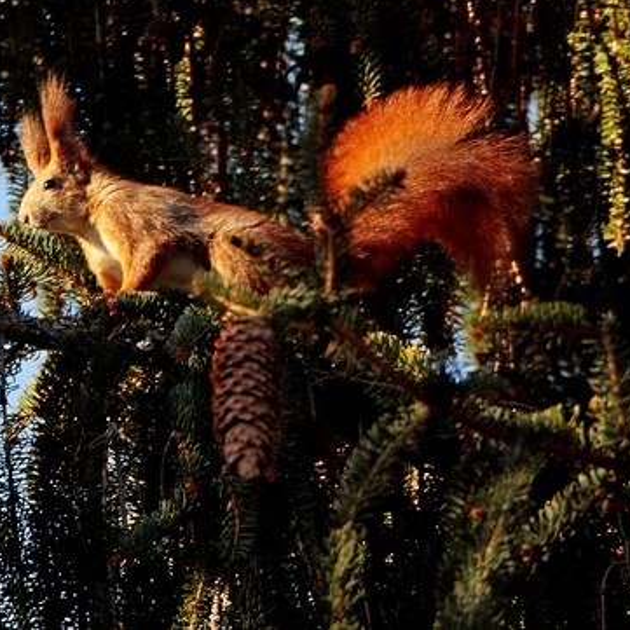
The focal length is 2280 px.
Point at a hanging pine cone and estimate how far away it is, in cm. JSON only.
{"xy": [246, 397], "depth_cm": 148.7}
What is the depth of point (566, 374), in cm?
217.9
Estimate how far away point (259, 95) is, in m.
2.183
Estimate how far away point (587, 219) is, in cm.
211.6
